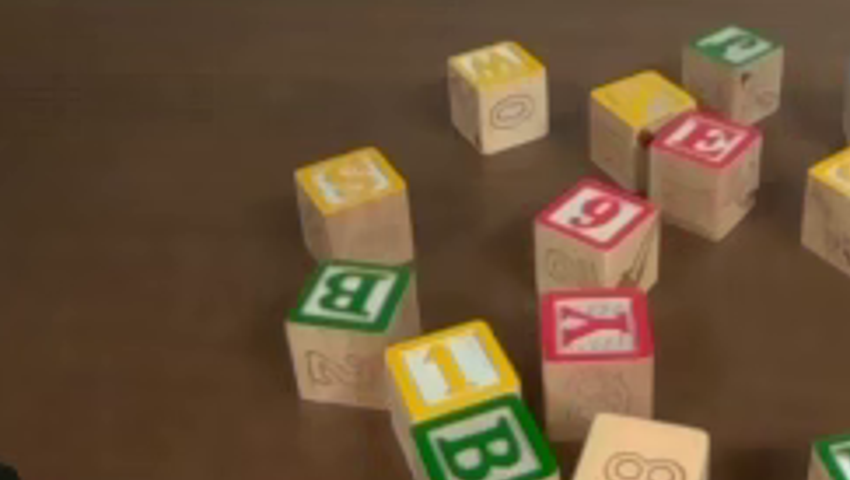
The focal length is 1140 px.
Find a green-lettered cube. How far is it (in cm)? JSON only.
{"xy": [355, 310], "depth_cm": 33.0}
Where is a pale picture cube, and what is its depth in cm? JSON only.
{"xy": [494, 78], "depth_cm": 45.4}
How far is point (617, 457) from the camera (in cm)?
27.9
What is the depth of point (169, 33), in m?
0.56
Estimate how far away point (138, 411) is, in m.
0.34
